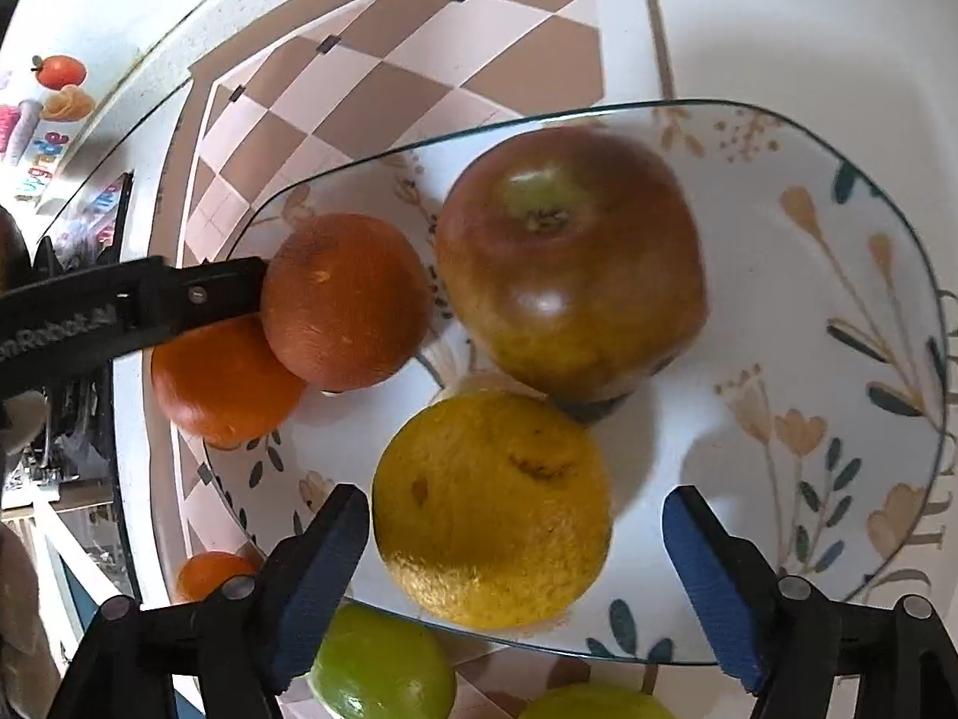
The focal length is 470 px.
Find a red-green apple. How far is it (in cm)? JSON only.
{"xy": [570, 262], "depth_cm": 8.4}
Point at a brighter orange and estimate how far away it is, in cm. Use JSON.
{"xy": [224, 384], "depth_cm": 13.3}
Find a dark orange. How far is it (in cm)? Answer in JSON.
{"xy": [346, 299], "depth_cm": 11.4}
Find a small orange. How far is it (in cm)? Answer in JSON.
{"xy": [213, 573], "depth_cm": 18.0}
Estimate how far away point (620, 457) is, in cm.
13.6
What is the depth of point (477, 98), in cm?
16.2
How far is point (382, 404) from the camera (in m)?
0.168
